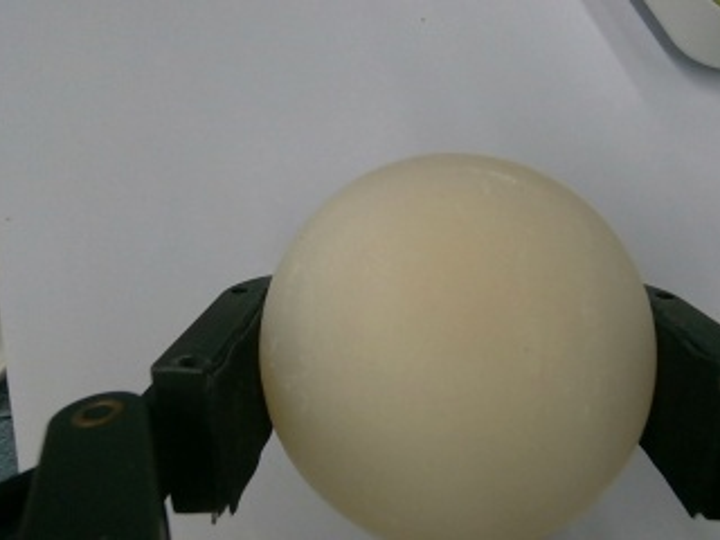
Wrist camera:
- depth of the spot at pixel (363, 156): 0.163 m
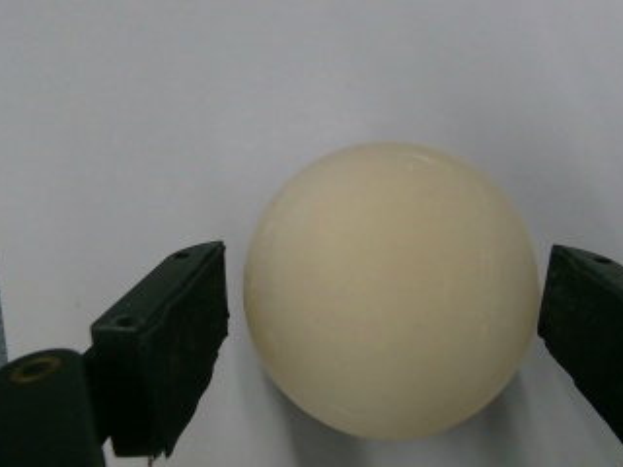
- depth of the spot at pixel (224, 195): 0.134 m
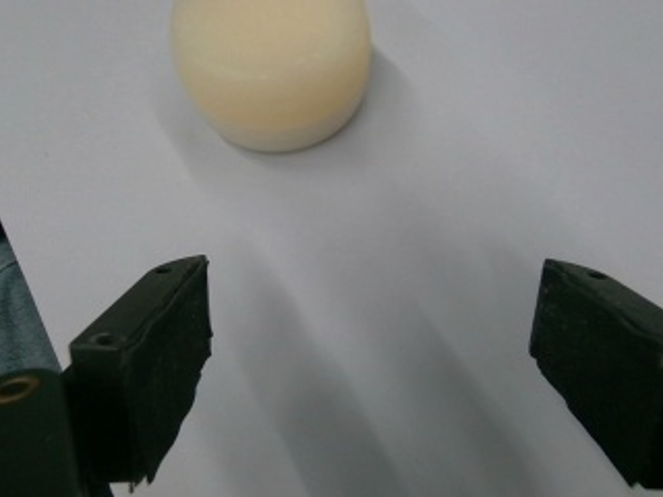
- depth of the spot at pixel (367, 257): 0.140 m
